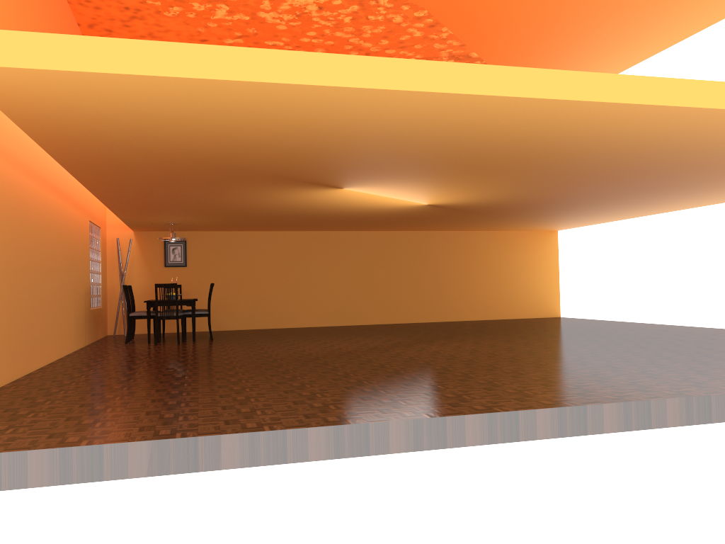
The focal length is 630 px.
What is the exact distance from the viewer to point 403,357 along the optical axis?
608 cm

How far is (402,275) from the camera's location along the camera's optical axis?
11.7 metres

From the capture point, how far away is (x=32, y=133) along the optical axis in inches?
157

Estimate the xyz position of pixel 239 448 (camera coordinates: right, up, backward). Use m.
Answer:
(-0.59, -0.85, -3.02)

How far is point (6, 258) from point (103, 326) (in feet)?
16.9

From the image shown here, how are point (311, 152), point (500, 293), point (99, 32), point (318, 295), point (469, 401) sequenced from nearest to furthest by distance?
point (469, 401) → point (311, 152) → point (99, 32) → point (318, 295) → point (500, 293)

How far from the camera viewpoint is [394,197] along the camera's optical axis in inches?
287

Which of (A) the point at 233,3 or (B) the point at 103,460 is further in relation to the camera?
(A) the point at 233,3

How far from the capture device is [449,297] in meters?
11.9

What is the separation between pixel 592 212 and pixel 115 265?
7637 mm

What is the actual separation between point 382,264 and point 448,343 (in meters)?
4.28

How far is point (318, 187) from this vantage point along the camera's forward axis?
20.9 feet

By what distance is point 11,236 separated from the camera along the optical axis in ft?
16.7

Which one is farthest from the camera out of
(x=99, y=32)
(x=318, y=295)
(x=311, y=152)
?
(x=318, y=295)

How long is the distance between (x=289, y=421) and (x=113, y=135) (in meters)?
2.23

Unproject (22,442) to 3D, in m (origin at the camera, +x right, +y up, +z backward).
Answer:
(-1.60, -0.80, -2.95)

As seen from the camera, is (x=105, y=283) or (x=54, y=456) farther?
(x=105, y=283)

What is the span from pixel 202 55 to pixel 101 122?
1.08 meters

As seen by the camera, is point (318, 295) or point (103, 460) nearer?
point (103, 460)

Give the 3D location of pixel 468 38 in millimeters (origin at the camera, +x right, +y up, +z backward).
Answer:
(1508, 3325, -8948)

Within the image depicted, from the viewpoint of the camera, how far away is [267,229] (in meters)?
10.7

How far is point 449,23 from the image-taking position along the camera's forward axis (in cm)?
841

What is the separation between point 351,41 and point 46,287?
530cm
